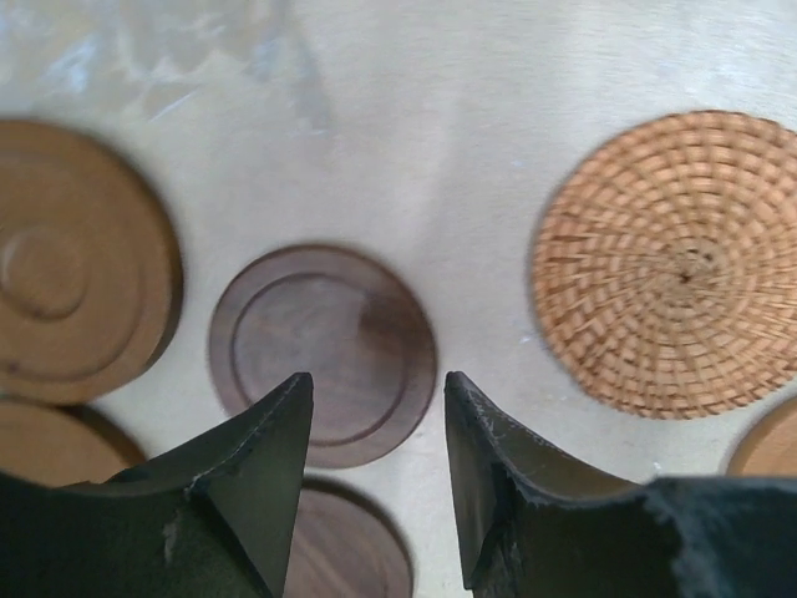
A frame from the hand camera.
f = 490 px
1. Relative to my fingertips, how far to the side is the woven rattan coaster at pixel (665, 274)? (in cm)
Right 10.0 cm.
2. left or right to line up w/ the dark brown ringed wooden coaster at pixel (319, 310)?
Left.
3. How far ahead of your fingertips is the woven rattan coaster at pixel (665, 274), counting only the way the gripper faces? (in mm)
38 mm.
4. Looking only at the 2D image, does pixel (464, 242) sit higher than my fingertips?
Yes.
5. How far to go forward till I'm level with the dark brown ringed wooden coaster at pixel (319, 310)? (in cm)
4.0 cm.
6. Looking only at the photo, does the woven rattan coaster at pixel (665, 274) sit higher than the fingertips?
Yes.
